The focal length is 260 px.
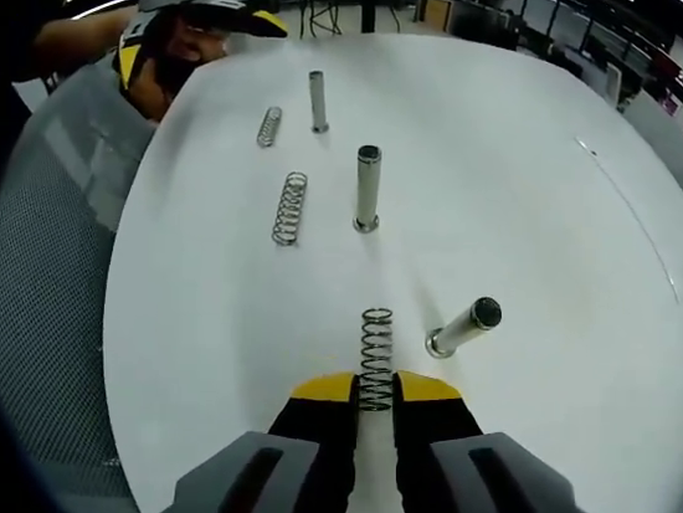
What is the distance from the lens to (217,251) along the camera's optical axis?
0.528ft

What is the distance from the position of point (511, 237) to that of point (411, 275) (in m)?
0.082

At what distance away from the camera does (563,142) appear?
0.232m

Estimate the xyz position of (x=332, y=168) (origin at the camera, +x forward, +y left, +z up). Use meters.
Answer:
(0.194, 0.008, 0.067)

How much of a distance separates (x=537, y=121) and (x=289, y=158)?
0.329 metres

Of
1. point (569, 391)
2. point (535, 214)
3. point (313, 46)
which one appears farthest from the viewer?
point (313, 46)

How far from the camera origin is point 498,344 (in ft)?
0.401

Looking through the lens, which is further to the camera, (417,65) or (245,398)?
(417,65)

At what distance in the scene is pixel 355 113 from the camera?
237 millimetres

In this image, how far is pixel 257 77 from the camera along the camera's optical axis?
316 mm

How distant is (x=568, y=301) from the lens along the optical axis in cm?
13.0

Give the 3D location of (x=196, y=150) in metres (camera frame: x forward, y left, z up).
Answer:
(0.223, 0.148, 0.106)

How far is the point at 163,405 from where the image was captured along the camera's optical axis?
0.110 m

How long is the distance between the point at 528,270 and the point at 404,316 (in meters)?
0.094

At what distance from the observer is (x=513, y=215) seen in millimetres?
167

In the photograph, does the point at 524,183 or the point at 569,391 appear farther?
the point at 524,183

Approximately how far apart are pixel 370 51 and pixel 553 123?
32.7cm

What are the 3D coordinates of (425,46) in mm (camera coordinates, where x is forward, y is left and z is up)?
(400, -161, 441)

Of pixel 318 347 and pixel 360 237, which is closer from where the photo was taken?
pixel 318 347

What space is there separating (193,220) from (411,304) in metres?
0.165

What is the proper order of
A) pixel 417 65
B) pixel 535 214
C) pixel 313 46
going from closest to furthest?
pixel 535 214, pixel 417 65, pixel 313 46

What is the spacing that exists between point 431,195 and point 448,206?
1.5cm

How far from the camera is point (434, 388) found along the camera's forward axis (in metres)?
0.087
